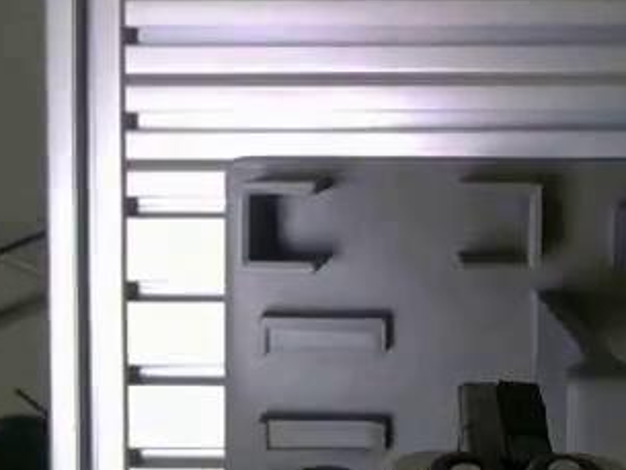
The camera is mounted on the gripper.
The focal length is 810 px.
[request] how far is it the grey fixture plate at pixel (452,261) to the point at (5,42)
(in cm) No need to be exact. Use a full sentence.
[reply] The grey fixture plate at pixel (452,261) and the point at (5,42) are 104 cm apart.
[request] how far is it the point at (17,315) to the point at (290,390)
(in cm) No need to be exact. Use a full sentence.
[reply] As the crow flies, the point at (17,315) to the point at (290,390) is 45 cm.
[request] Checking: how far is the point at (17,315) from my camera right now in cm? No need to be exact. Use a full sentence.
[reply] The image puts the point at (17,315) at a depth of 76 cm.
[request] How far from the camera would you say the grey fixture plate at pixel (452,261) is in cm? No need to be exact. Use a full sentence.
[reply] The camera is separated from the grey fixture plate at pixel (452,261) by 37 cm.
